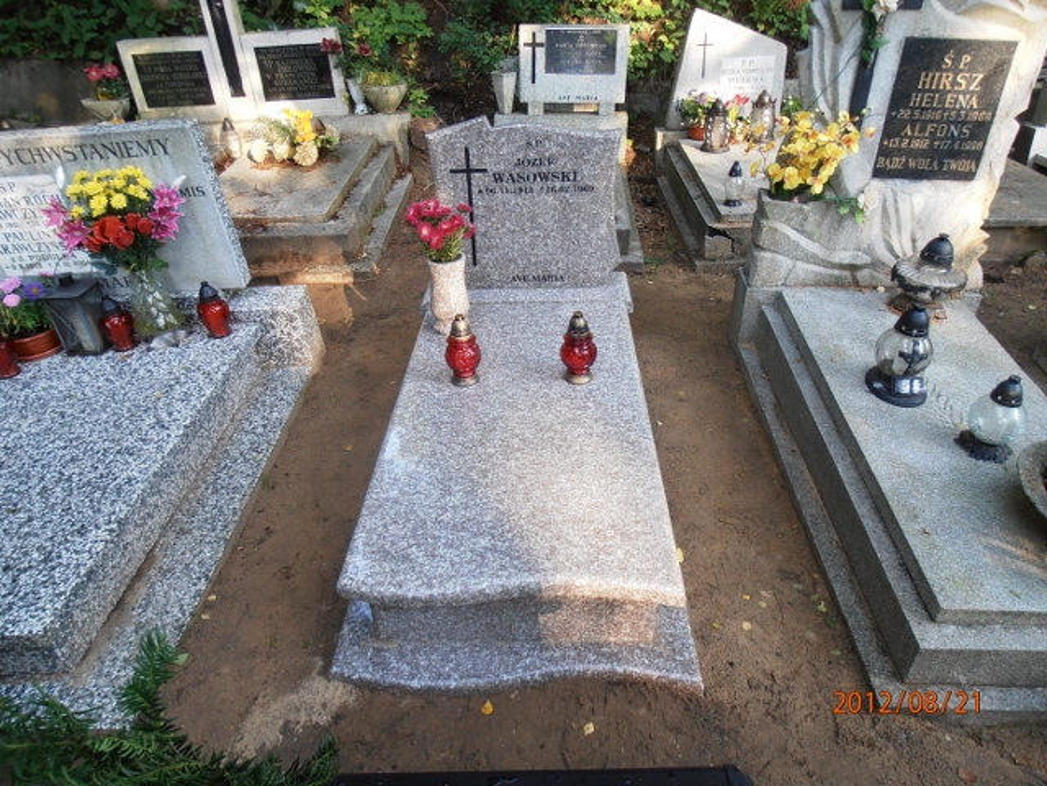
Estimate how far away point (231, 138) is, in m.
4.66
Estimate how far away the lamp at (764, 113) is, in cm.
455.4
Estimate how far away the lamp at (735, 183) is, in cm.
361.2
